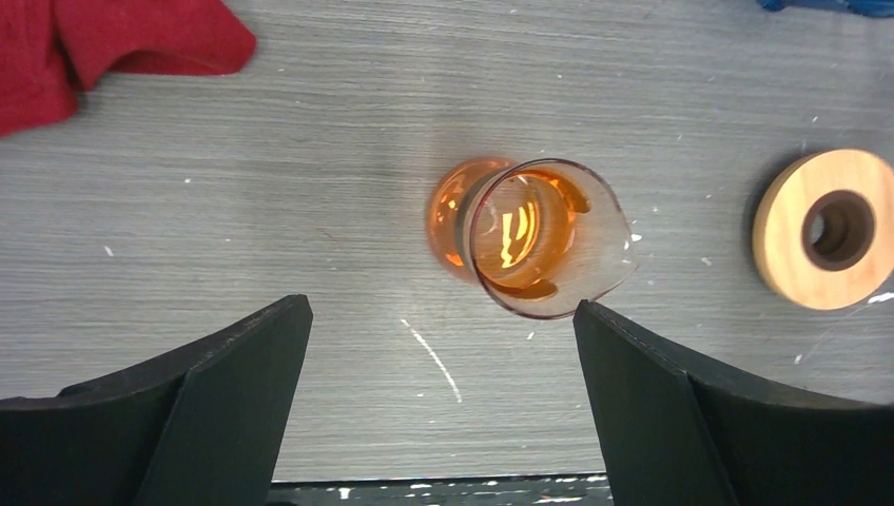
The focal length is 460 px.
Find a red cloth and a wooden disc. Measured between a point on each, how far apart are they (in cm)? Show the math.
Red cloth: pixel (185, 37), depth: about 24.8 cm
Wooden disc: pixel (827, 269), depth: about 34.0 cm
Offset across the image: about 45.0 cm
Depth offset = 34.0 - 24.8 = 9.2 cm
Distance = sqrt(offset across the image^2 + depth offset^2) = sqrt(45.0^2 + 9.2^2) = 45.9 cm
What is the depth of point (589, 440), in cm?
36.2
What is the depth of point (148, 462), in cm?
7.0
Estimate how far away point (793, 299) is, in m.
0.34
